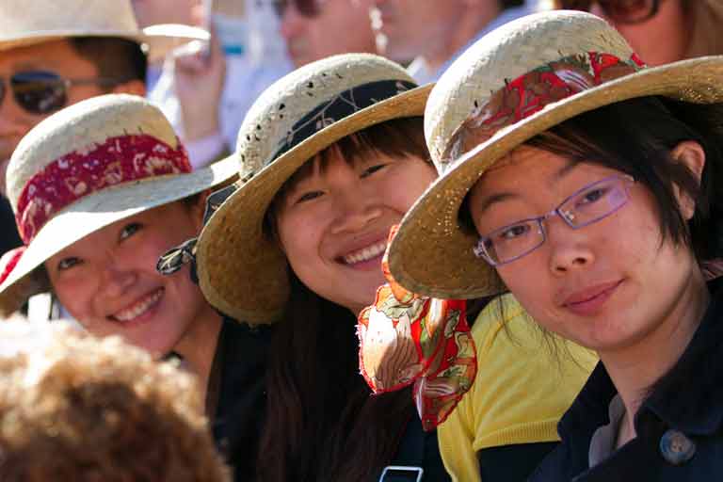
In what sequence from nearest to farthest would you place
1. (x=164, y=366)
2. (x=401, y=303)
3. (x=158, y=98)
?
(x=164, y=366) < (x=401, y=303) < (x=158, y=98)

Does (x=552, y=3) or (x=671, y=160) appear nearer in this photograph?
(x=671, y=160)

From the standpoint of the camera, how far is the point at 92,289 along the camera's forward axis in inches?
145

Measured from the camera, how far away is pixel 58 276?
3701 mm

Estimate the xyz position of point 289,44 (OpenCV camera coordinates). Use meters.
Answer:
(-0.34, -0.91, 5.98)

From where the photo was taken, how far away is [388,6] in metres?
4.98

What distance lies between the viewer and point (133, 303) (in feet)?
12.1

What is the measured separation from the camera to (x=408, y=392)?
312 cm

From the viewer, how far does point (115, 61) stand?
5098 mm

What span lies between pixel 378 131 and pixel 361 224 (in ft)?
0.79

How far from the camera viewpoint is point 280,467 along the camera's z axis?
10.6ft

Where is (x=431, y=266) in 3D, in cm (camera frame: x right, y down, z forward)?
(15, 6, 273)

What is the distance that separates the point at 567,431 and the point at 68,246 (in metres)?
1.68

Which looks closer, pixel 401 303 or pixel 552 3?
pixel 401 303

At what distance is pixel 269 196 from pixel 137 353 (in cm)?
180

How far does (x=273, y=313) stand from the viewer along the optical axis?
363 cm

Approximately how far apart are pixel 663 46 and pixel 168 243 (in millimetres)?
1636

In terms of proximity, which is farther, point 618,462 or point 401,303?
point 401,303

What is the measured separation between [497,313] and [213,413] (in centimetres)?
101

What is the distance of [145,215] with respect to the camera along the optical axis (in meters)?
3.70

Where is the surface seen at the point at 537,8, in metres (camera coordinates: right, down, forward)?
(0.69, -0.92, 5.04)

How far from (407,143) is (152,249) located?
0.90 m

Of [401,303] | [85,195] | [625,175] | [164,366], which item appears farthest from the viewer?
[85,195]
